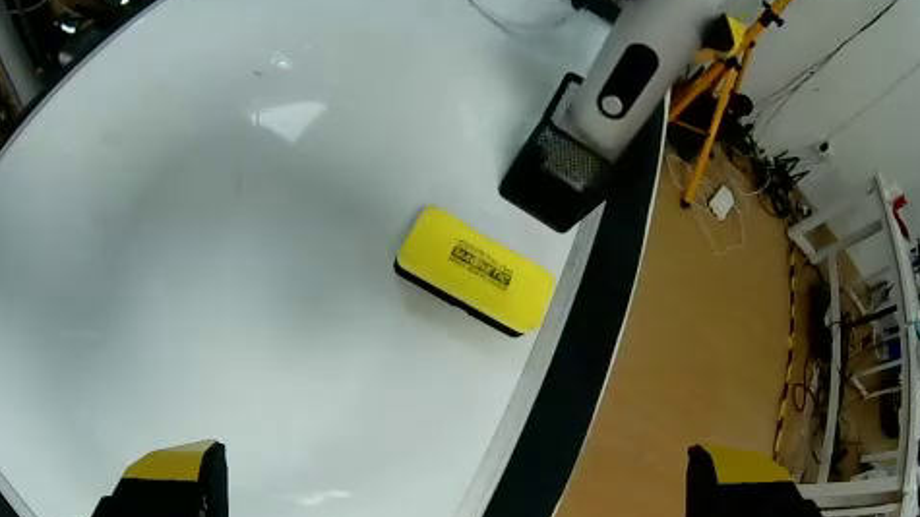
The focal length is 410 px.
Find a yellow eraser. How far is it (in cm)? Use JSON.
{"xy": [444, 256], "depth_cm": 27.8}
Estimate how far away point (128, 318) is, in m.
0.221
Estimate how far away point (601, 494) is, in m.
1.068
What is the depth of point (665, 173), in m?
1.642
